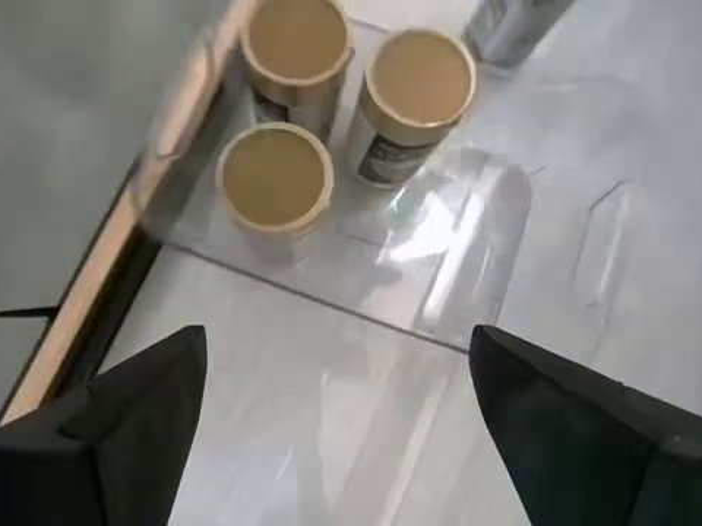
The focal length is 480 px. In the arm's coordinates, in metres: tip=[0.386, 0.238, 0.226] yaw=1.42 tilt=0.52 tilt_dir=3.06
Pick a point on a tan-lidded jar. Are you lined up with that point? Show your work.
Tan-lidded jar: pixel (294, 35)
Going straight down, the gripper lands at: (328, 347)
Gap right in the image ≈ -0.018 m
Gap up in the image ≈ 0.161 m
Image right, in the arm's axes = (cos(yaw), sin(yaw)) = (cos(1.42), sin(1.42)) = (0.150, 0.989)
Image up, in the arm's axes = (-sin(yaw), cos(yaw)) = (-0.989, 0.150)
Move = gap right × image right + gap up × image up = -0.018 × (0.150, 0.989) + 0.161 × (-0.989, 0.150) = (-0.162, 0.006) m
Target = tip + move = (0.386, 0.238) + (-0.162, 0.006) = (0.224, 0.244) m
Distance to move = √((-0.162)² + 0.006²) = 0.162 m
Lined up (within 0.02 m)? 0.162 ≥ 0.02, so no
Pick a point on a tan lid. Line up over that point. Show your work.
Tan lid: pixel (275, 165)
Going straight down, the gripper lands at: (328, 347)
Gap right in the image ≈ -0.028 m
Gap up in the image ≈ 0.088 m
Image right, in the arm's axes = (cos(yaw), sin(yaw)) = (cos(1.42), sin(1.42)) = (0.150, 0.989)
Image up, in the arm's axes = (-sin(yaw), cos(yaw)) = (-0.989, 0.150)
Move = gap right × image right + gap up × image up = -0.028 × (0.150, 0.989) + 0.088 × (-0.989, 0.150) = (-0.091, -0.014) m
Target = tip + move = (0.386, 0.238) + (-0.091, -0.014) = (0.295, 0.224) m
Distance to move = √((-0.091)² + (-0.014)²) = 0.092 m
Lined up to begin with (within 0.02 m)? 0.092 ≥ 0.02, so no
